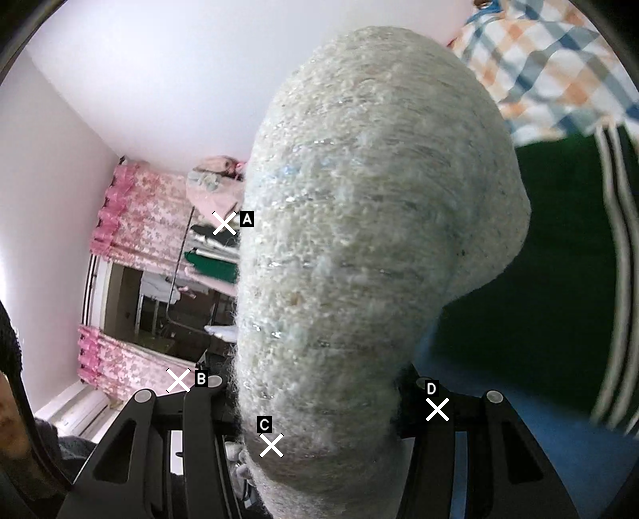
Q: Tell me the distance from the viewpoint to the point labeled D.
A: 0.07 m
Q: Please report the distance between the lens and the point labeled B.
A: 2.02 m
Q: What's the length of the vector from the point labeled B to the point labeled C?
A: 2.68 m
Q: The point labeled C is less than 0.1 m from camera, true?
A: yes
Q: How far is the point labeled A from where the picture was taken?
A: 1.72 m
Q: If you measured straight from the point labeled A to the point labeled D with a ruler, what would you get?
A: 1.87 m
